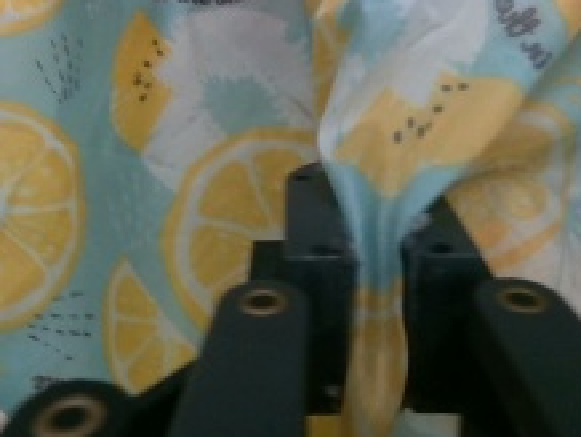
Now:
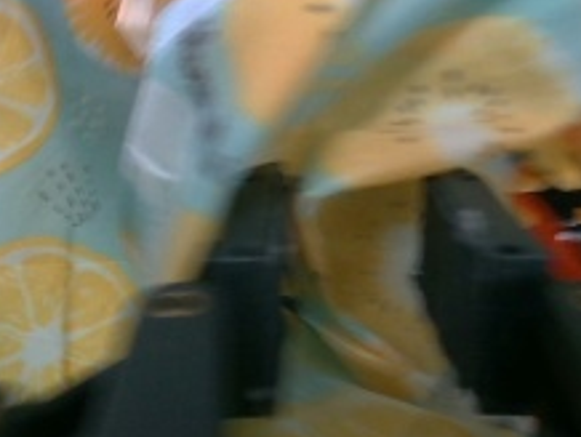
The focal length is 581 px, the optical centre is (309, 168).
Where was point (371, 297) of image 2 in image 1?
hidden
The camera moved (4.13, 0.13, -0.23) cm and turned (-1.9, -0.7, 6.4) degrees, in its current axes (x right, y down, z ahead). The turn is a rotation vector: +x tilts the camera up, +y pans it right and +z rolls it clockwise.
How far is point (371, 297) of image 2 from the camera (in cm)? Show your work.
Match in image 1: hidden, so can't triangulate
Estimated depth ≈ 10.9 cm
